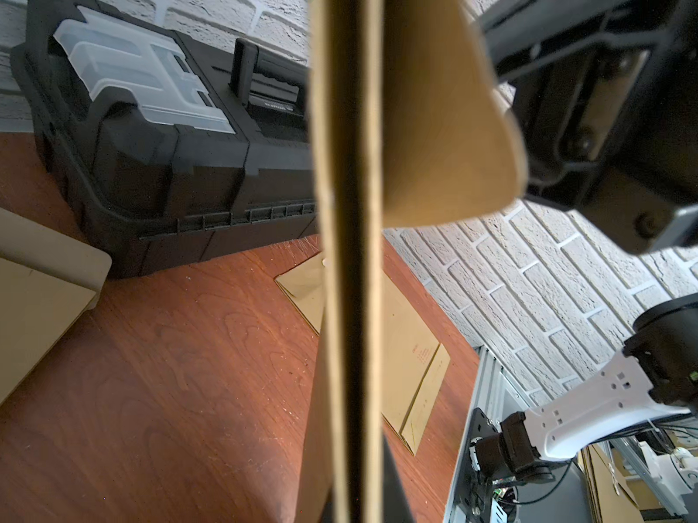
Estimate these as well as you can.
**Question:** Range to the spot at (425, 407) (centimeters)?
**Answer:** Approximately 50.4 centimeters

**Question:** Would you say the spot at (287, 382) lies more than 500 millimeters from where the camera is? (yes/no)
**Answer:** No

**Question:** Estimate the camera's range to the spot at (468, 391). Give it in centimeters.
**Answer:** Approximately 60.9 centimeters

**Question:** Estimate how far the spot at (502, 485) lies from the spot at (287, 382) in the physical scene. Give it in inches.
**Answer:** Approximately 16.2 inches

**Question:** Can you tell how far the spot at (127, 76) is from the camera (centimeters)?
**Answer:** Approximately 26.0 centimeters

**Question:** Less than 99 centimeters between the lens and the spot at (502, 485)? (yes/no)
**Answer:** Yes

